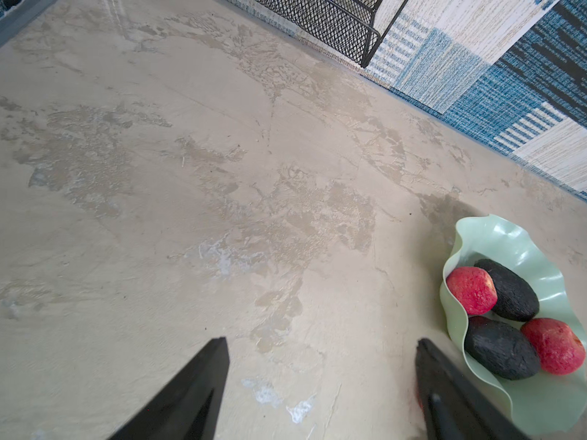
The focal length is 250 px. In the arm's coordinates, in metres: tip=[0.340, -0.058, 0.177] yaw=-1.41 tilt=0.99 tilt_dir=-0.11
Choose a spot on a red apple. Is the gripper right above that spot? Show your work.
Red apple: at (560, 349)
Going straight down, the gripper lands at: (250, 351)
Offset right in the picture ~ 0.341 m
Offset up in the picture ~ -0.002 m
Picture right, in the arm's axes = (cos(yaw), sin(yaw)) = (cos(-1.41), sin(-1.41)) = (0.160, -0.987)
Picture up, in the arm's axes = (-sin(yaw), cos(yaw)) = (0.987, 0.160)
Move = offset right * picture right + offset up * picture up = 0.341 * (0.160, -0.987) + (-0.002) * (0.987, 0.160) = (0.053, -0.337) m
New position = tip + move = (0.340, -0.058) + (0.053, -0.337) = (0.393, -0.395) m
Length of the move = sqrt(0.053**2 + (-0.337)**2) = 0.341 m
Lined up (within 0.02 m)? 0.341 >= 0.02, so no
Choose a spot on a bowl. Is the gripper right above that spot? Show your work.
Bowl: at (545, 400)
Going straight down, the gripper lands at: (250, 351)
Offset right in the picture ~ 0.322 m
Offset up in the picture ~ -0.049 m
Picture right, in the arm's axes = (cos(yaw), sin(yaw)) = (cos(-1.41), sin(-1.41)) = (0.160, -0.987)
Picture up, in the arm's axes = (-sin(yaw), cos(yaw)) = (0.987, 0.160)
Move = offset right * picture right + offset up * picture up = 0.322 * (0.160, -0.987) + (-0.049) * (0.987, 0.160) = (0.003, -0.326) m
New position = tip + move = (0.340, -0.058) + (0.003, -0.326) = (0.343, -0.384) m
Length of the move = sqrt(0.003**2 + (-0.326)**2) = 0.326 m
Lined up (within 0.02 m)? 0.326 >= 0.02, so no
